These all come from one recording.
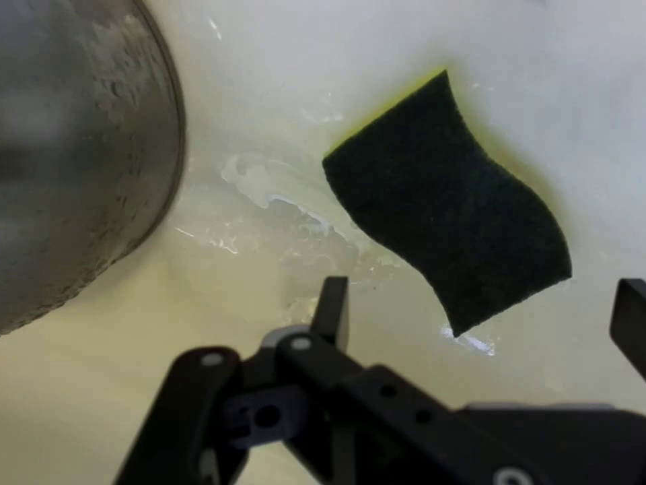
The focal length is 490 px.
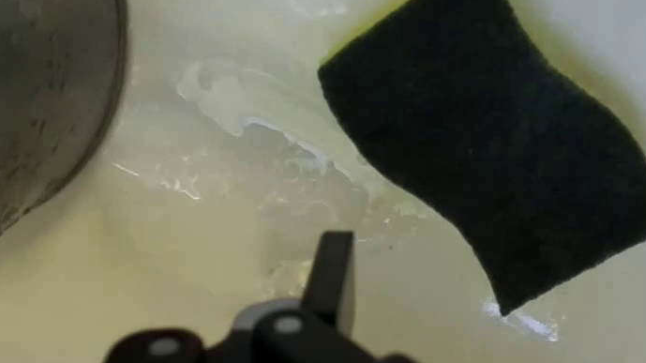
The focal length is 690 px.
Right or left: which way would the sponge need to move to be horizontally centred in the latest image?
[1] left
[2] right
1
